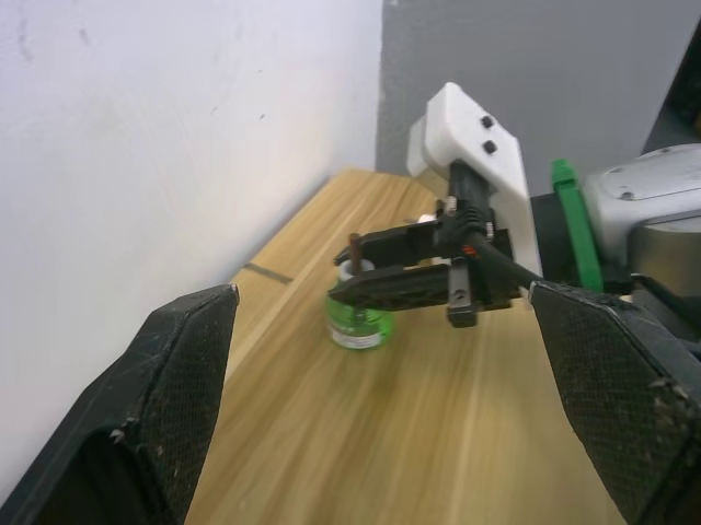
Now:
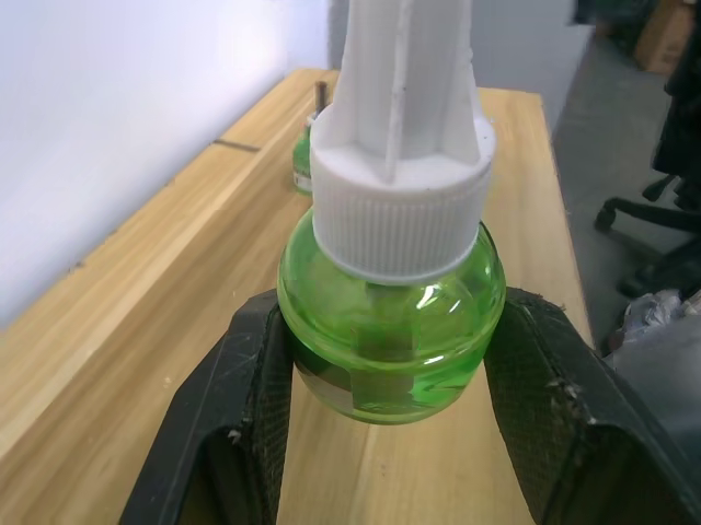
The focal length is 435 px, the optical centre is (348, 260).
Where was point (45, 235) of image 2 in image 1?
[39, 410]
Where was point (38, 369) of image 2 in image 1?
out of view
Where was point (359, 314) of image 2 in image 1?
moved
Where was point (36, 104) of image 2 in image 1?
[43, 270]
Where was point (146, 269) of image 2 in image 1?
hidden
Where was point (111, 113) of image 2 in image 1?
[130, 259]
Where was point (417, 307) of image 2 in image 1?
moved
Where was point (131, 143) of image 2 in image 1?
[152, 285]
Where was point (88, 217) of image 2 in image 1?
[93, 376]
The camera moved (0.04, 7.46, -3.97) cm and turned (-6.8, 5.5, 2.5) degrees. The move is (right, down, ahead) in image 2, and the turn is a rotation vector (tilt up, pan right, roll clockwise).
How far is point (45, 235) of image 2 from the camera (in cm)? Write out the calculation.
In image 1: (39, 410)
Lens distortion: small
Corrected for the turn = (39, 410) rotated by (6.8, -5.5, -2.5) degrees = (-9, 378)
Disparity in y = 378 - 235 = 143 px
Pixels from centre = 378 - 260 = 118 px
Depth = (focal length * move down - pixels from centre * move ahead) / disparity = (435 * 7.46 - 118 * (-3.97)) / 143 = (3245.1 - (-468.46)) / 143 = 3713.56 / 143 = 26.0 cm
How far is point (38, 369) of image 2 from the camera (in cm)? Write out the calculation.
In image 1: out of view, so can't triangulate
Depth ~ 20.4 cm
